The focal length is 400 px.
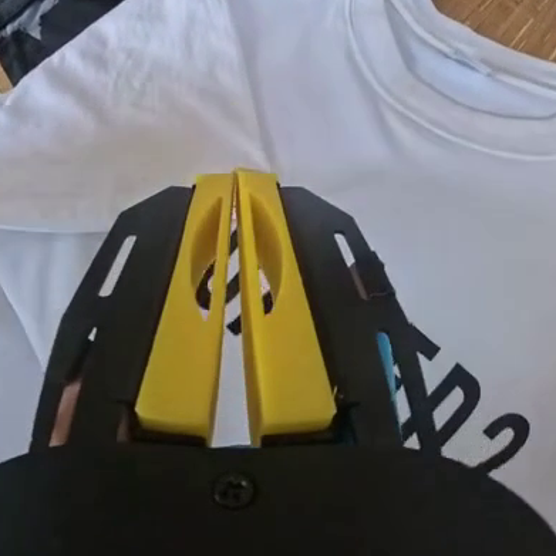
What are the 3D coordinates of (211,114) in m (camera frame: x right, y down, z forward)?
(-0.039, -0.095, 0.217)

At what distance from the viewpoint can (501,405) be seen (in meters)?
0.177

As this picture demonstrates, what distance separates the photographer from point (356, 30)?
0.216 metres

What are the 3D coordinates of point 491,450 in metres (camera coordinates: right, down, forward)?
(0.101, 0.086, 0.173)

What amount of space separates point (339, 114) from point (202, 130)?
0.263 feet

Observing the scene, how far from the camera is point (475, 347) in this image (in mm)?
184

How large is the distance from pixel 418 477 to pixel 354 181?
171 millimetres

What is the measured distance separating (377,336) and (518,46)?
26.5cm

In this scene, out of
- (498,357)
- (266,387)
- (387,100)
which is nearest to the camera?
(266,387)

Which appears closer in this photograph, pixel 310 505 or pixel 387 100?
pixel 310 505

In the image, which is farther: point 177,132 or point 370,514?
point 177,132

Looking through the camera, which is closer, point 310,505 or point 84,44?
point 310,505

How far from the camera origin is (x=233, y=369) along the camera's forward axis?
19.1 centimetres

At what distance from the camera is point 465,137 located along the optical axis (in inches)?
8.08

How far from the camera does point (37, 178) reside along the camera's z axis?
21.5 cm

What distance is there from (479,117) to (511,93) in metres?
0.033

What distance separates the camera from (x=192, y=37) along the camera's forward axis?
0.740 ft

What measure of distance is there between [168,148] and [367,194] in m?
0.115

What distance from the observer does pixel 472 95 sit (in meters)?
0.211

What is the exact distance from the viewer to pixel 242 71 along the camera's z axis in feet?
0.727

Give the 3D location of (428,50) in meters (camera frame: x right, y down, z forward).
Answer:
(0.100, -0.138, 0.217)

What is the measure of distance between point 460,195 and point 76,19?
12.31 inches

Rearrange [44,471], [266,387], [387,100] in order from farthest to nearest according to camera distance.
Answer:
[387,100], [266,387], [44,471]
